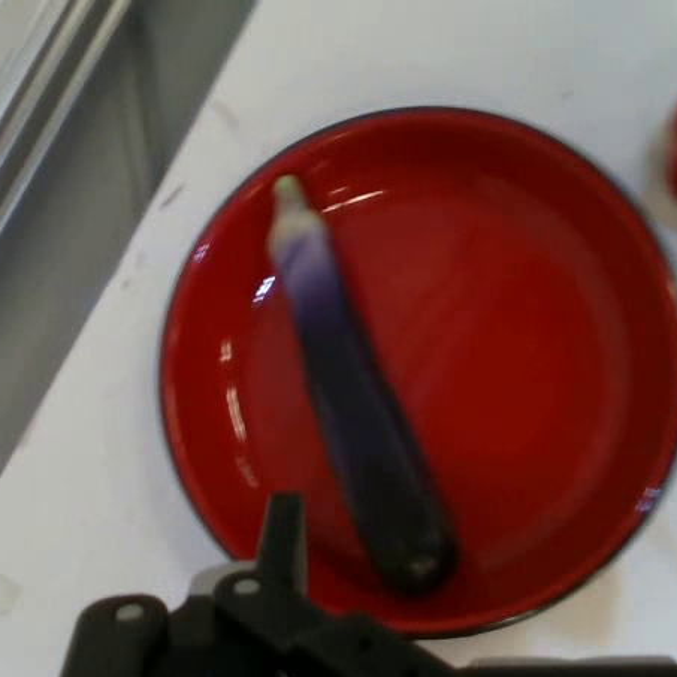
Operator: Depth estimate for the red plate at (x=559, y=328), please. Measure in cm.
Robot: 42.0 centimetres.
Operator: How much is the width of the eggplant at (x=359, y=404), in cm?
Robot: 3.5 centimetres.
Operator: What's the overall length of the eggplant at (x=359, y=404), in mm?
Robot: 200 millimetres.
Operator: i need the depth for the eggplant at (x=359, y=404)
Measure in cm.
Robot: 40.6 centimetres.
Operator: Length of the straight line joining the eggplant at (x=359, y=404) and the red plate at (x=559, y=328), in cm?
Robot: 10.0 centimetres.
